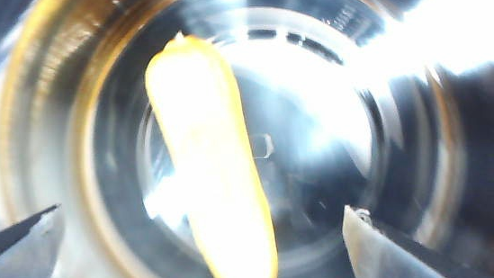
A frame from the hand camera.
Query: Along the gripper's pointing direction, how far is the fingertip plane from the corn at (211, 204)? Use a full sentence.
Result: Looking down the gripper's axis, the fingertips are behind the corn at (211, 204) by 2.0 in.
